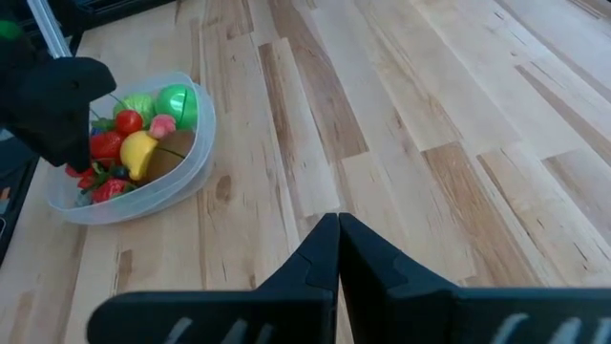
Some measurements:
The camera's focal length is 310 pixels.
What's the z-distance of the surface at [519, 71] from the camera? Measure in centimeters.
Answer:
33.1
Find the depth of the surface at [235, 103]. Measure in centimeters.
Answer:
38.9
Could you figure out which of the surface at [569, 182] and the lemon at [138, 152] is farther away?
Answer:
lemon at [138, 152]
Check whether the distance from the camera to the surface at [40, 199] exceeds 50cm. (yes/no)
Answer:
No
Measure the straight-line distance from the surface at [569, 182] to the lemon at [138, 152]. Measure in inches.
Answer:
15.4
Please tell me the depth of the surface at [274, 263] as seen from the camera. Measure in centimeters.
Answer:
26.9
